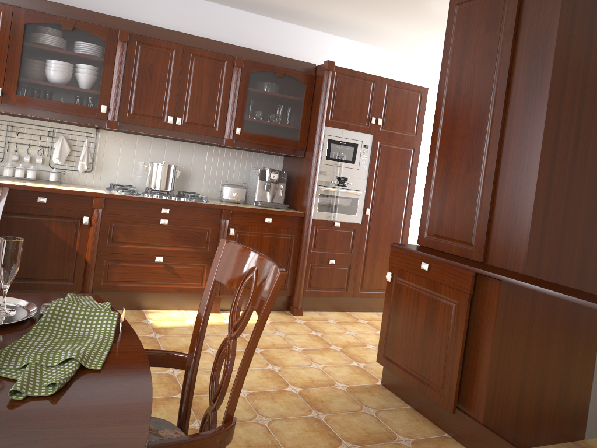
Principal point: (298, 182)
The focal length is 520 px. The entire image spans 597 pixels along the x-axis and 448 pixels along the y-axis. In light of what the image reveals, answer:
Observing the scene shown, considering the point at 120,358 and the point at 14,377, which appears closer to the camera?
the point at 14,377

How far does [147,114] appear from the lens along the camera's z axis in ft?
12.2

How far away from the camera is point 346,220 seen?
4.32 m

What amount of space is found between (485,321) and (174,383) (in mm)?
1518

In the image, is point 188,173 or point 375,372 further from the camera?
point 188,173

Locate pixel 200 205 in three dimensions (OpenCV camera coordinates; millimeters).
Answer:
(-714, 162, 3743)

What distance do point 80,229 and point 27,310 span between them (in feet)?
8.50

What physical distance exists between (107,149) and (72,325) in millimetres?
3322

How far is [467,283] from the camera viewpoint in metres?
2.32

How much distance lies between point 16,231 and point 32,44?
1226 millimetres

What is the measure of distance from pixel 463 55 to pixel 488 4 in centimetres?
27

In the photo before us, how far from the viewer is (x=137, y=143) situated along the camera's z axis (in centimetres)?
413

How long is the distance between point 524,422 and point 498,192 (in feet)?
3.44

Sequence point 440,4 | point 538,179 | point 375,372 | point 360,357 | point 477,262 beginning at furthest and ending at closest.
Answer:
point 440,4, point 360,357, point 375,372, point 477,262, point 538,179

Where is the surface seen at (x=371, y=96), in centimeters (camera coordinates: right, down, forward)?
(62, -73, 435)

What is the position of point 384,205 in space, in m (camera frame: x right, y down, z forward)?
(0.75, 0.20, 4.47)

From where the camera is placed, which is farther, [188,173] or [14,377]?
[188,173]

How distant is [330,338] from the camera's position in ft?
11.9

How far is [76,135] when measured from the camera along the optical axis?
3939 millimetres

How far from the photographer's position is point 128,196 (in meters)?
3.53

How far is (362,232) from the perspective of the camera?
439 cm

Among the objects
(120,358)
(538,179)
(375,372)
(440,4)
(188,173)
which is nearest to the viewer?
(120,358)

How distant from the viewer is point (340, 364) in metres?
3.12
